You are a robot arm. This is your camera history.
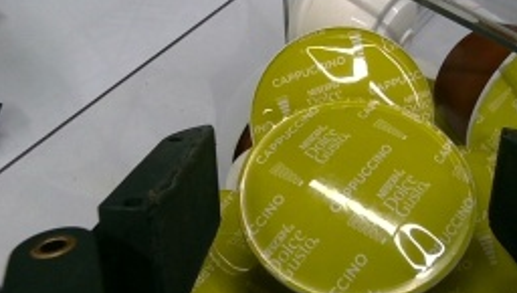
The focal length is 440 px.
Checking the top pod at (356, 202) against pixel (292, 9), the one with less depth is the top pod at (356, 202).
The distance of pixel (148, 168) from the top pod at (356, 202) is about 0.04 m.
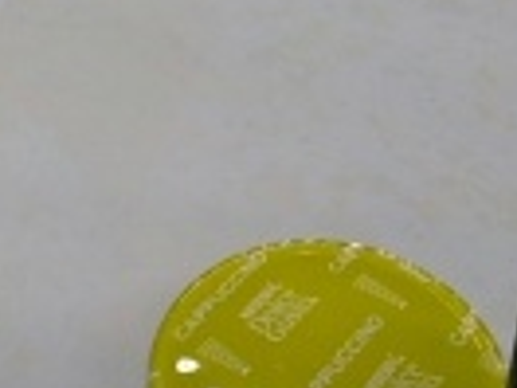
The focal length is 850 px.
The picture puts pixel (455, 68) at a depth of 0.24 m.
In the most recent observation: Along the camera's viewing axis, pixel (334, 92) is 0.23 m out.
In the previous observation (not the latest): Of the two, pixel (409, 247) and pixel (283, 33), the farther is pixel (283, 33).
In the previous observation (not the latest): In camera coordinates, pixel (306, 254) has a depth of 0.09 m.
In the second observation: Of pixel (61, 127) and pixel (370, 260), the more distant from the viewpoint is pixel (61, 127).
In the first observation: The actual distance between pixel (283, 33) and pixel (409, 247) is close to 0.09 m.
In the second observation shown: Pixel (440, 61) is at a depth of 0.24 m.
